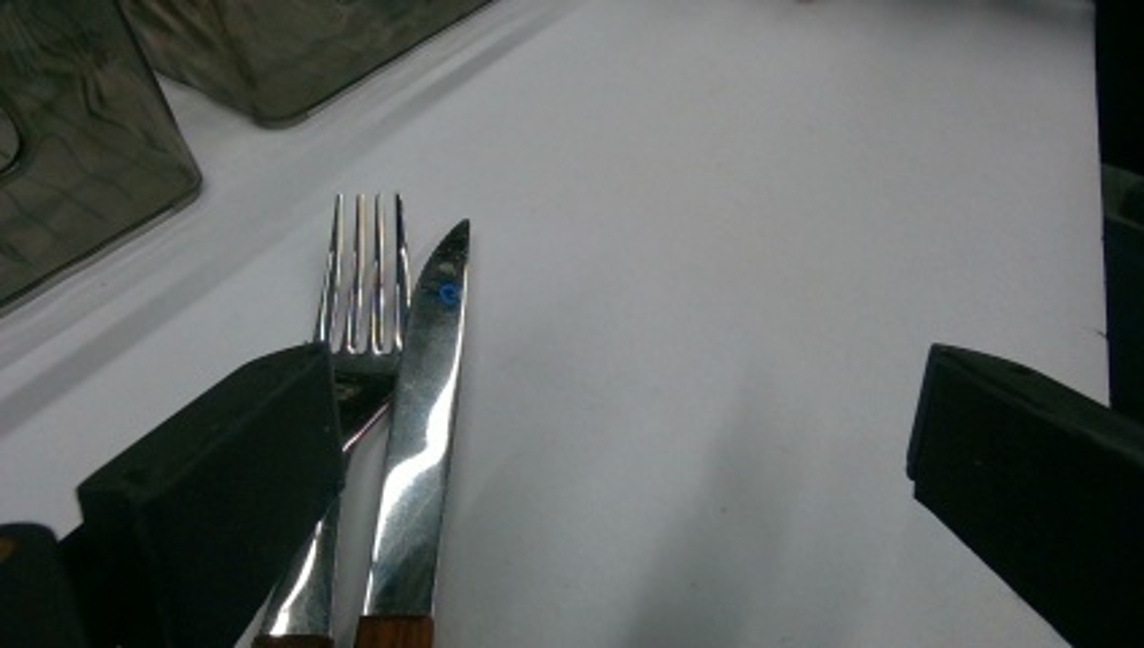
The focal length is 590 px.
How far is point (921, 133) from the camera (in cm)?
23.7
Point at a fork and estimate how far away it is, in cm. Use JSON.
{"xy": [362, 349], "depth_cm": 14.8}
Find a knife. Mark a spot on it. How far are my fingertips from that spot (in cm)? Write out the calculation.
Where the fingertips would meet: at (621, 363), depth ~ 11.4 cm
Knife: at (419, 400), depth ~ 13.7 cm
Ahead = object depth - fingertip depth = 13.7 - 11.4 = 2.3 cm
Right of the fingertips ~ -4.5 cm
Down from the fingertips ~ 1.0 cm
Straight-line distance = sqrt(ahead**2 + right**2 + down**2) = sqrt(2.3**2 + (-4.5)**2 + 1.0**2) = 5.2 cm
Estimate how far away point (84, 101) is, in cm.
13.9
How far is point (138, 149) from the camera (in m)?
0.156
